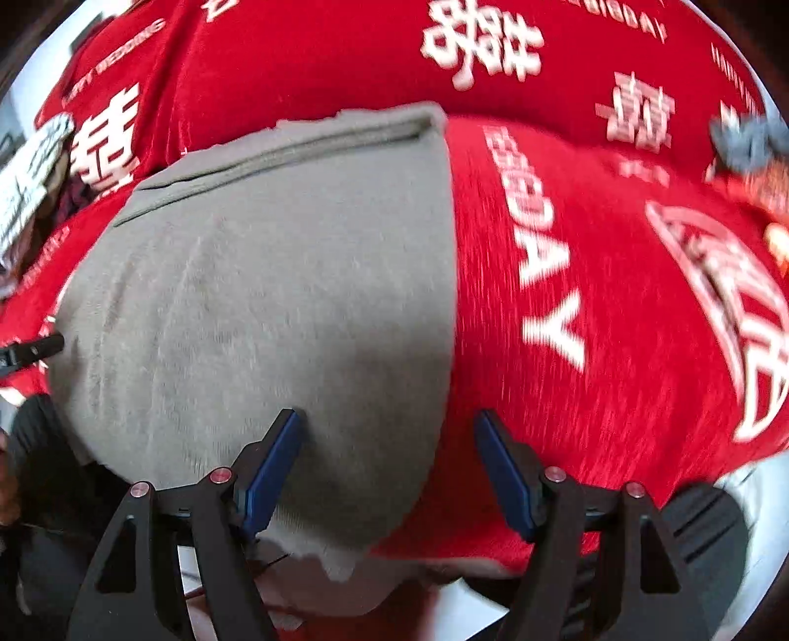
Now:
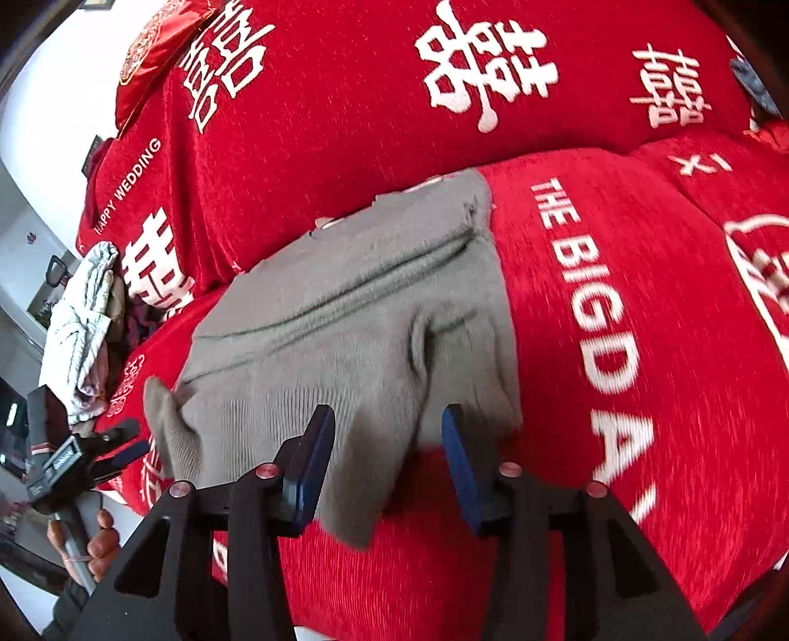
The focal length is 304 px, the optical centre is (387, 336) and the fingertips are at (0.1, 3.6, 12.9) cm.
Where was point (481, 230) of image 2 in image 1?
[436, 126]
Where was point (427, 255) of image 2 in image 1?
[387, 129]
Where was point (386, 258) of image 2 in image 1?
[350, 125]
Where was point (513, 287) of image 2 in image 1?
[458, 183]
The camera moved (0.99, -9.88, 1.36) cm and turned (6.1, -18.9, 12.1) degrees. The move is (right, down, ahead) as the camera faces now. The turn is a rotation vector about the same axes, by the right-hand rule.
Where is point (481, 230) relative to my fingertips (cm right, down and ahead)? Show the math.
In image 1: (436, 126)
Lens distortion: too large to triangulate
Estimated depth ~ 20.5 cm
Right of the camera ~ 6.9 cm
Down from the camera ~ -7.8 cm
Offset = (right, down, depth) - fingertips = (6.9, -7.8, 20.5) - (0.1, 3.6, 12.9) = (6.8, -11.4, 7.6) cm
Between the fingers? no
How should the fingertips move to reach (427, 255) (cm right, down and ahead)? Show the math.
In image 1: (387, 129)
Lens distortion: too large to triangulate
Estimated depth ~ 21.8 cm
Right of the camera ~ 3.0 cm
Down from the camera ~ -6.0 cm
Offset = (right, down, depth) - fingertips = (3.0, -6.0, 21.8) - (0.1, 3.6, 12.9) = (2.9, -9.6, 8.9) cm
Between the fingers? no
